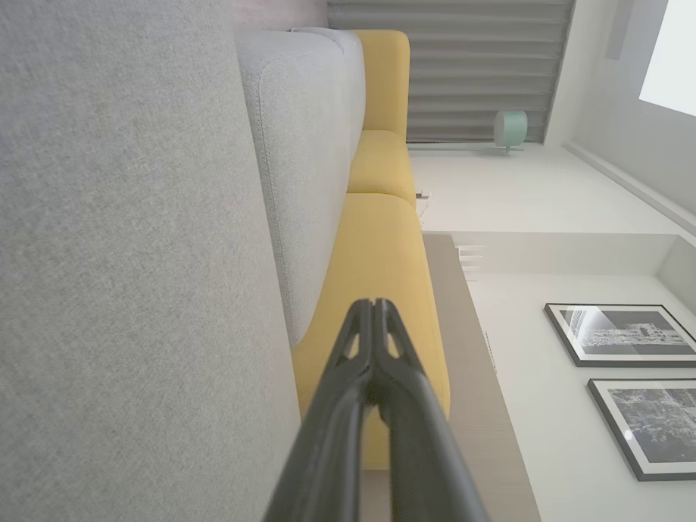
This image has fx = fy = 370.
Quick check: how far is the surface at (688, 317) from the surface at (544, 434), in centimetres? 122.4 cm.
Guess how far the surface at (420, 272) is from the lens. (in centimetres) 118.3 cm.
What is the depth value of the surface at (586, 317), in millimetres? 1743 mm.
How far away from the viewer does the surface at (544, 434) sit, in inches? 49.0 in.
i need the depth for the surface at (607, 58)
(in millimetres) 3045 mm.
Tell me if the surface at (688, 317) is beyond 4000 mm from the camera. Nope.
